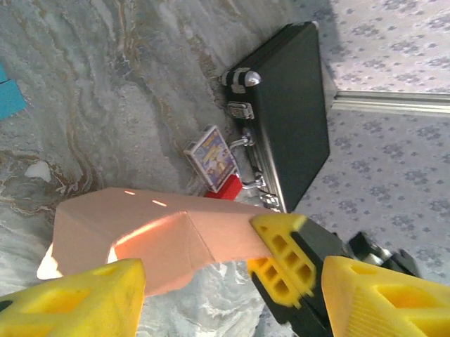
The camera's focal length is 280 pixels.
Question: For a student exercise: find the displacement, in the gripper frame, from the fingertips to the black case near <274, 89>.
[A] 6 cm to the right, 0 cm up, 35 cm forward [B] 6 cm to the left, 0 cm up, 35 cm forward
Answer: A

